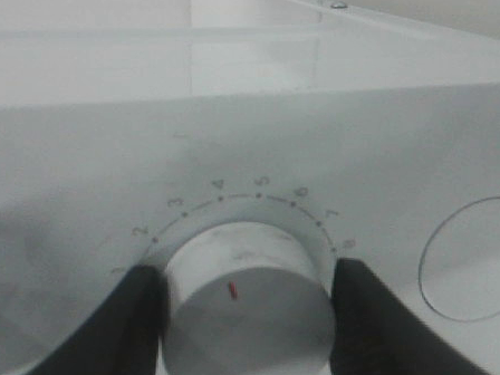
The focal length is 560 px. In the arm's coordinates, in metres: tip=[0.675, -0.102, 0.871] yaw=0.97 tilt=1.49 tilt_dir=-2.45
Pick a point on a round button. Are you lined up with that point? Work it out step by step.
Round button: pixel (483, 257)
Going straight down, the gripper lands at: (239, 308)
Offset right in the image: about -0.011 m (as if seen from straight overhead; perspective puts the point's pixel right of the landing spot)
Offset up in the image: about 0.008 m
Image right, in the arm's axes = (cos(yaw), sin(yaw)) = (cos(0.97), sin(0.97)) = (0.565, 0.825)
Image up, in the arm's axes = (-sin(yaw), cos(yaw)) = (-0.825, 0.565)
Move = offset right * image right + offset up * image up = -0.011 * (0.565, 0.825) + 0.008 * (-0.825, 0.565) = (-0.013, -0.005) m
Target = tip + move = (0.675, -0.102) + (-0.013, -0.005) = (0.662, -0.107) m
Distance to move = sqrt((-0.013)^2 + (-0.005)^2) = 0.014 m
Lined up (within 0.02 m)? 0.014 < 0.02, so yes
